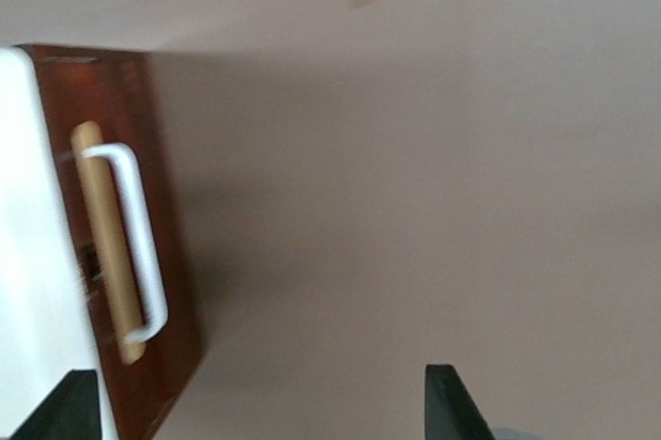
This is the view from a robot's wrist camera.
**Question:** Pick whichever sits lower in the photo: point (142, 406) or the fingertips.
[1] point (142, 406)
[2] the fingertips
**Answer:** [1]

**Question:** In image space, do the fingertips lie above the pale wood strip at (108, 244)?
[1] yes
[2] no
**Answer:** [2]

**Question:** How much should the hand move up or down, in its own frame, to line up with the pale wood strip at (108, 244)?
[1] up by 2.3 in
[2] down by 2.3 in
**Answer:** [2]

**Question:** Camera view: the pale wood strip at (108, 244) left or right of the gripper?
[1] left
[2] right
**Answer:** [1]

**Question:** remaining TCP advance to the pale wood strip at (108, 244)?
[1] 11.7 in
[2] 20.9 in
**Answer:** [1]

